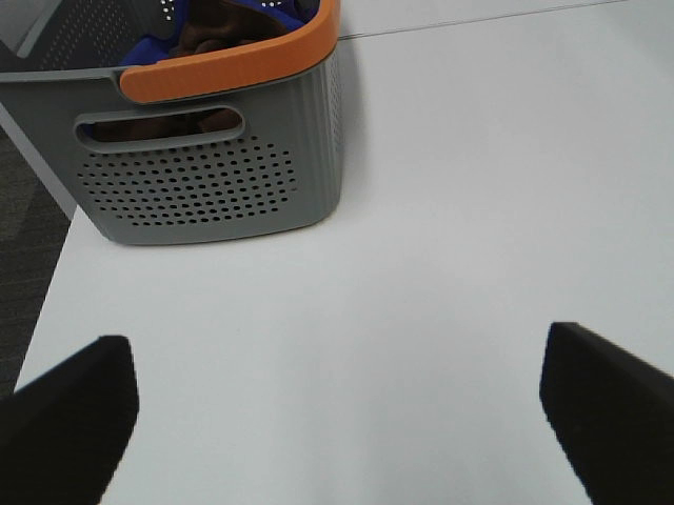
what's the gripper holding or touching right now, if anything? nothing
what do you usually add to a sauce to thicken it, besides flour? cornstarch
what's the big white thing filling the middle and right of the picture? a tabletop
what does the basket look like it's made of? It looks like molded plastic.
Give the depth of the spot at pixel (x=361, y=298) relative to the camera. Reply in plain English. Along the camera's viewing axis, the spot at pixel (x=361, y=298) is 0.428 m out.
